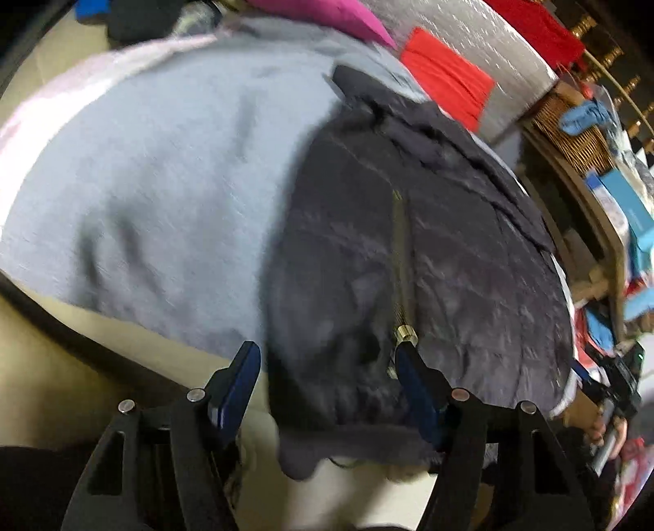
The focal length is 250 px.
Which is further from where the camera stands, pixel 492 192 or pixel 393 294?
pixel 492 192

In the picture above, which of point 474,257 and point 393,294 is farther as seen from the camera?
point 474,257

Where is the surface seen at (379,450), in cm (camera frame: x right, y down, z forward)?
(2.9, 9.0, 11.0)

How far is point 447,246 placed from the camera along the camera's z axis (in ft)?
0.598

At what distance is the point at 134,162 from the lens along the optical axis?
115 millimetres

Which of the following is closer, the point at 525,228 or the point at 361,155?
the point at 361,155

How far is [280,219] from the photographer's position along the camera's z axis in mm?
145

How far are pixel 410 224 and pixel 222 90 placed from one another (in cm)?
20.7

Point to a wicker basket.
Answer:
[572,138]

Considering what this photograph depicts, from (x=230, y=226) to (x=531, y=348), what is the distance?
30.4 cm

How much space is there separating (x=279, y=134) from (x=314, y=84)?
17.2 centimetres

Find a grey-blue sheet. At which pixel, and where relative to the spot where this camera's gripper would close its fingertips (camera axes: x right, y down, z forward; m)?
[163,184], offset (-0.098, -0.094, -0.010)

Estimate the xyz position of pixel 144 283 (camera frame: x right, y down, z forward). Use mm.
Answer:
(-97, 1, 110)

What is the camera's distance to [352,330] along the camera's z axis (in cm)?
13.1

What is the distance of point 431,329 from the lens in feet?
0.479

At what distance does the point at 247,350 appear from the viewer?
0.097 metres

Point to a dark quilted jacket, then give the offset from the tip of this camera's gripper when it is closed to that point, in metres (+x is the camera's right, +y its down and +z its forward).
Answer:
[442,253], offset (0.089, -0.056, 0.045)

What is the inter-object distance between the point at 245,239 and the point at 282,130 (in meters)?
0.110

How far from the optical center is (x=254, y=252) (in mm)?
136

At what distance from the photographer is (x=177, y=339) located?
11.5 cm
